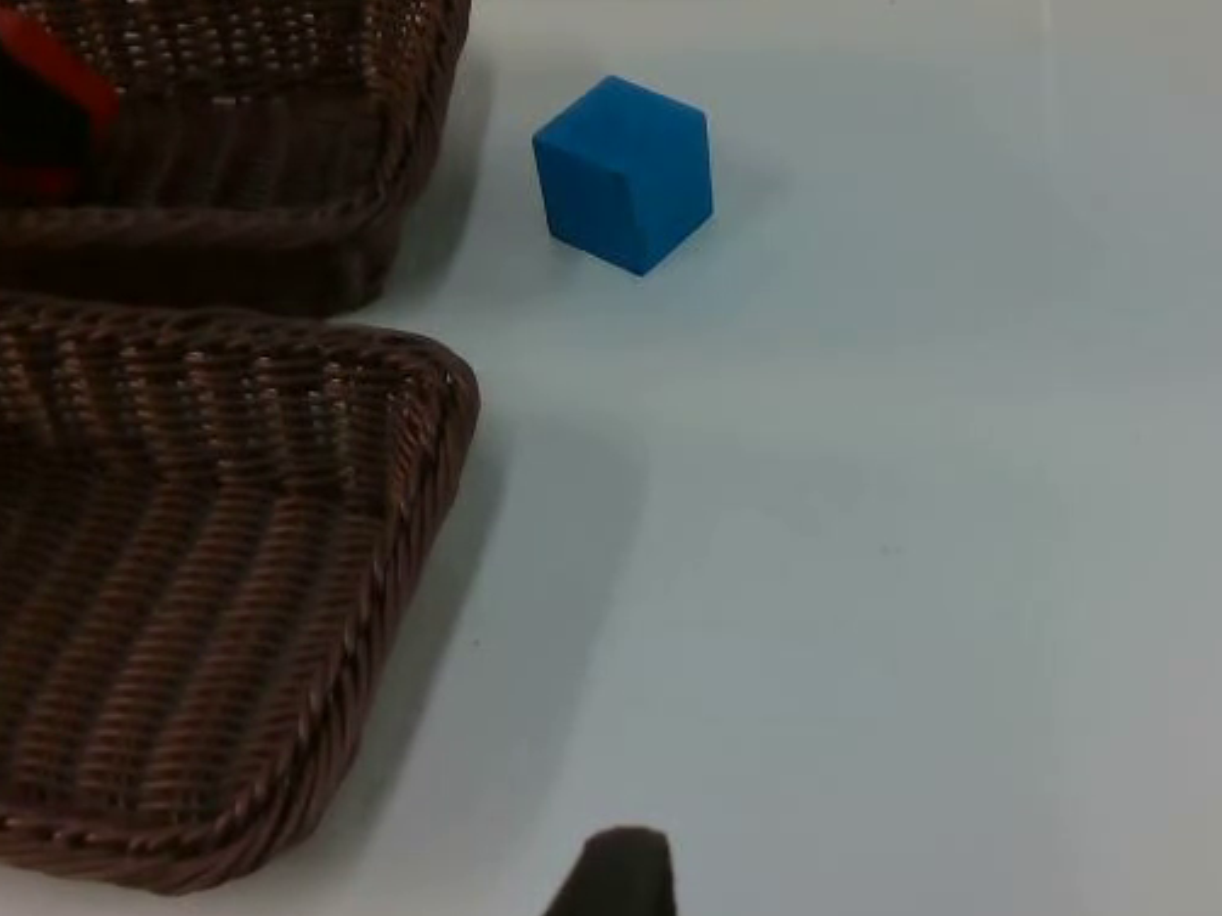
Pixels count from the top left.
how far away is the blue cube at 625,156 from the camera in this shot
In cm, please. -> 55.6 cm.
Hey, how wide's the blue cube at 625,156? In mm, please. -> 76 mm.
